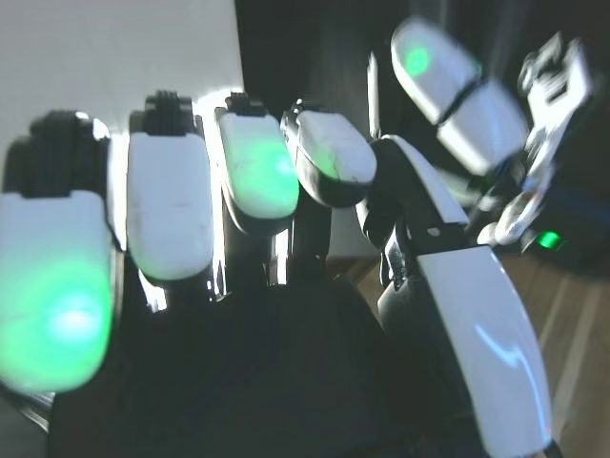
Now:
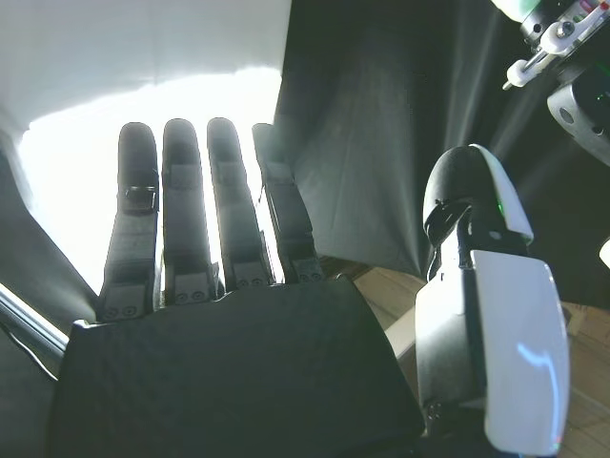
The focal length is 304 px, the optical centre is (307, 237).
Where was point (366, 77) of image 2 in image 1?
[330, 74]
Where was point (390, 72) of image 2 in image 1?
[352, 64]
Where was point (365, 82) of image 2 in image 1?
[330, 79]
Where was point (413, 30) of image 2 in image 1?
[365, 17]
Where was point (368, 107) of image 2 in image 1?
[338, 103]
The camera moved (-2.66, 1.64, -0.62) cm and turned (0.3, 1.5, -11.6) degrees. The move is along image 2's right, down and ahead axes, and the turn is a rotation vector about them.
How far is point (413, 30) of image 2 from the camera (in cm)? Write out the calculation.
In image 1: (365, 17)
Lens distortion: too large to triangulate
Estimated depth ≈ 55.5 cm
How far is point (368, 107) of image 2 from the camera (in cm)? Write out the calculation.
In image 1: (338, 103)
Lens distortion: small
With the camera's turn undone = (338, 103) rotated by (-0.3, -1.5, 11.6) degrees = (356, 113)
Shift in x = 356 − 368 = -12 px
Pixels from centre = 356 − 307 = 49 px
Depth = (focal length × move right − pixels from centre × move ahead) ÷ shift = (304 × (-2.66) − 49 × (-0.62)) ÷ (-12) = (-808.64 − (-30.38)) ÷ (-12) = -778.26 ÷ (-12) = 64.9 cm
